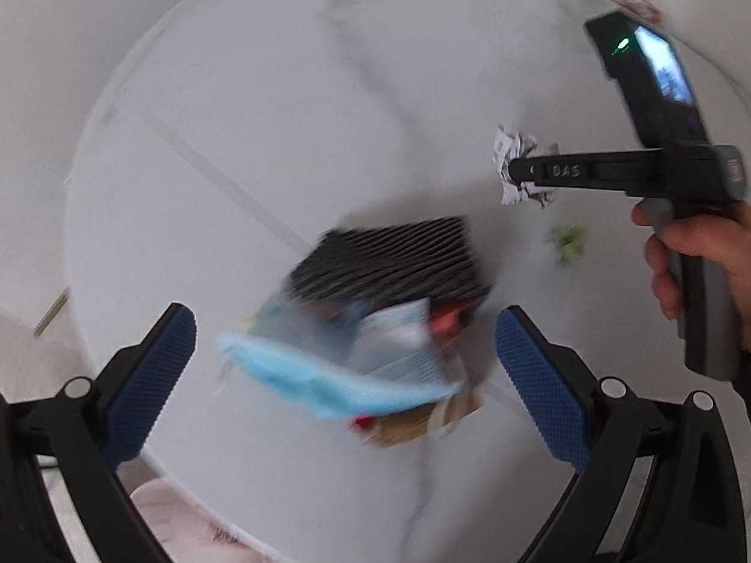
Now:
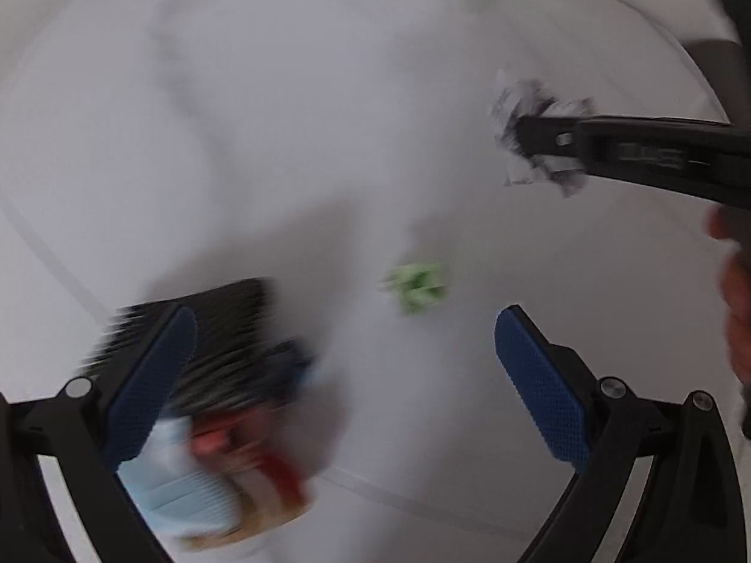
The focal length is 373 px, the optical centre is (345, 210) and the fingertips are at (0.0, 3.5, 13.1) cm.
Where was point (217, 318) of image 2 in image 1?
[430, 239]
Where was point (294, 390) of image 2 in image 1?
[473, 312]
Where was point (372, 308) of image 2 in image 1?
[535, 255]
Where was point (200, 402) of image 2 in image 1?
[433, 292]
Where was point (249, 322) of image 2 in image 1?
[461, 243]
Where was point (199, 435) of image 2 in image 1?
[433, 317]
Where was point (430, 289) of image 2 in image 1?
[577, 246]
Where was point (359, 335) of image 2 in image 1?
[526, 273]
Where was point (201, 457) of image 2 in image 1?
[434, 334]
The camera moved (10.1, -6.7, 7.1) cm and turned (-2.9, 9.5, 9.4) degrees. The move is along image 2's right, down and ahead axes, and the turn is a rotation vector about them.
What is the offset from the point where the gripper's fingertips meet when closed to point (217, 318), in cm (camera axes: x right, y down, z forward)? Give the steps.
Match in image 1: (430, 239)
Lens distortion: too large to triangulate
Estimated depth ≈ 21.2 cm
Right of the camera ≈ -7.8 cm
Down from the camera ≈ 6.7 cm
Offset = (right, down, depth) - fingertips = (-7.8, 6.7, 21.2) - (0.0, 3.5, 13.1) = (-7.8, 3.2, 8.1) cm
Would closing now pinch that exact spot? no
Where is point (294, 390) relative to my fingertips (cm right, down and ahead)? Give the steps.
Match in image 1: (473, 312)
Lens distortion: too large to triangulate
Estimated depth ≈ 22.2 cm
Right of the camera ≈ -3.3 cm
Down from the camera ≈ 11.8 cm
Offset = (right, down, depth) - fingertips = (-3.3, 11.8, 22.2) - (0.0, 3.5, 13.1) = (-3.3, 8.3, 9.1) cm
Would closing now pinch that exact spot? no
